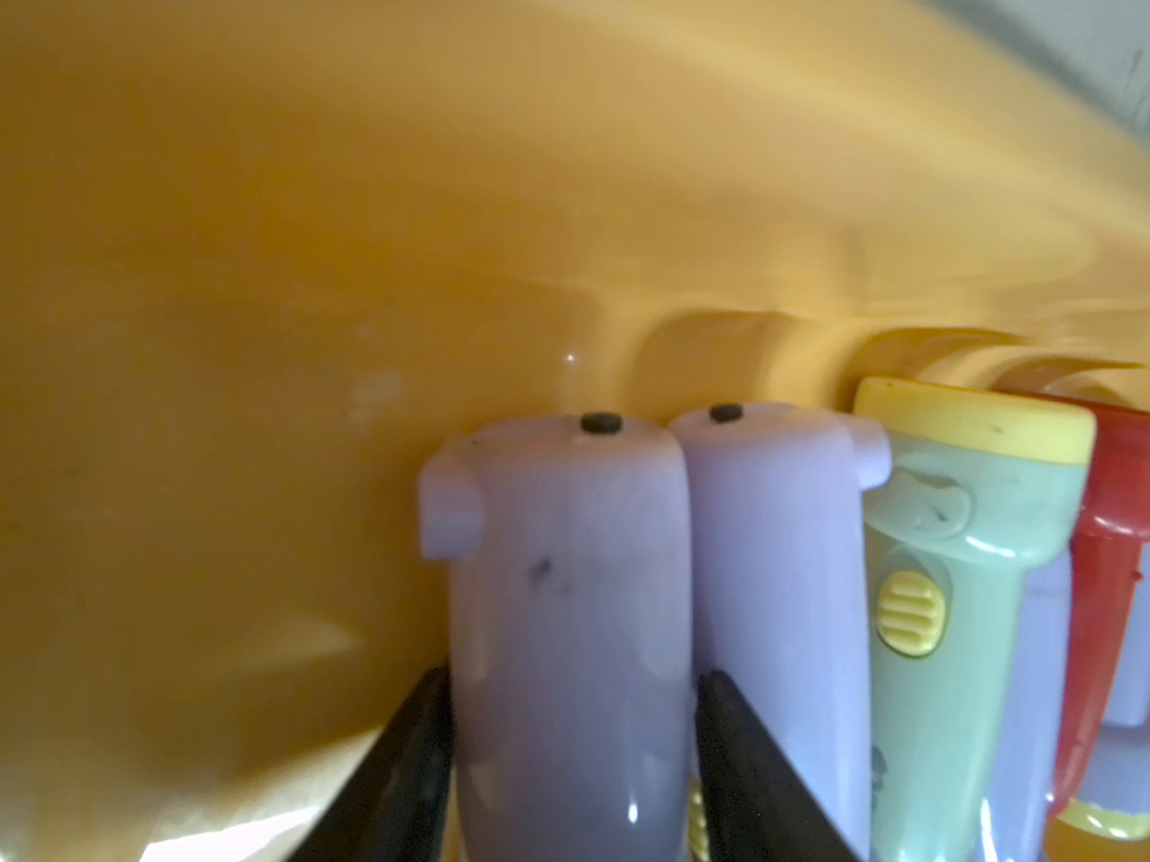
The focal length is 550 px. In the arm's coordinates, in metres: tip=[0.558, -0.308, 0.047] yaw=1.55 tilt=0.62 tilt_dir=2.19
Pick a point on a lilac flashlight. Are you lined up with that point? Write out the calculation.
Lilac flashlight: pixel (568, 579)
Spot straight below the gripper: (584, 703)
Gap right in the image ≈ -0.012 m
Gap up in the image ≈ 0.030 m
Image right, in the arm's axes = (cos(yaw), sin(yaw)) = (cos(1.55), sin(1.55)) = (0.021, 1.000)
Image up, in the arm's axes = (-sin(yaw), cos(yaw)) = (-1.000, 0.021)
Move = gap right × image right + gap up × image up = -0.012 × (0.021, 1.000) + 0.030 × (-1.000, 0.021) = (-0.030, -0.011) m
Goal = tip + move = (0.558, -0.308) + (-0.030, -0.011) = (0.528, -0.319) m
Distance to move = √((-0.030)² + (-0.011)²) = 0.032 m
Lined up (within 0.02 m)? 0.032 ≥ 0.02, so no
